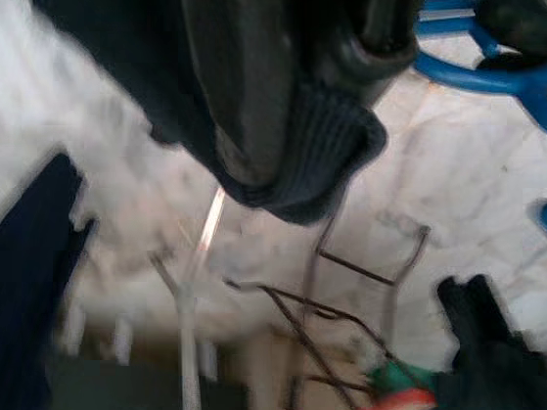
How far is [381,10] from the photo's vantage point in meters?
0.073

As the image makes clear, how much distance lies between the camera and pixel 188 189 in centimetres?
114.8

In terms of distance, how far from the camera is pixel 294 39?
7.6 cm

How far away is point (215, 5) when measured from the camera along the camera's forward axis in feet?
0.234

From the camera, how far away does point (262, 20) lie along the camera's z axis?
71mm

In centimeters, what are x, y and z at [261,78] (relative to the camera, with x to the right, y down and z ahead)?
(-0.2, -2.6, 8.0)

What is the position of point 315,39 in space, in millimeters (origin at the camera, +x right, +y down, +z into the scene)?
(8, -33, 78)

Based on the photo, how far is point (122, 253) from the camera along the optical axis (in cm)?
115.5

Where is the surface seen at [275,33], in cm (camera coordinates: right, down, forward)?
(0.0, -3.2, 7.4)

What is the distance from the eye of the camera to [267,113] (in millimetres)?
85

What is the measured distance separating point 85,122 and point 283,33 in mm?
1002

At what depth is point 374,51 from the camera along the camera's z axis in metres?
0.077

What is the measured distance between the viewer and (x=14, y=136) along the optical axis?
0.954 metres
